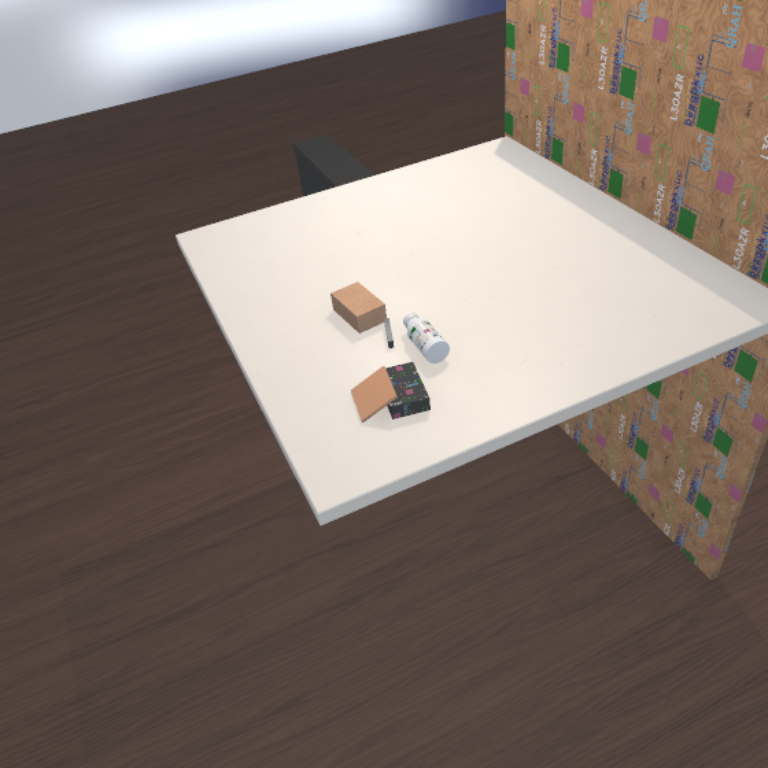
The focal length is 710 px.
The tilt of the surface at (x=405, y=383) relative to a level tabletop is 0 deg.
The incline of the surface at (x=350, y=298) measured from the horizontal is 1 deg.
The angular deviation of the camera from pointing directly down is 49 deg.
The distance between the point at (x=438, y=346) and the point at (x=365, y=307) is 18 cm.
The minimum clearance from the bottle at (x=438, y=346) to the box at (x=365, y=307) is 5 cm.
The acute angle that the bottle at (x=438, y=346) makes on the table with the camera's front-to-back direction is 19 deg.
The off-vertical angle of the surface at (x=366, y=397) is 59 deg.
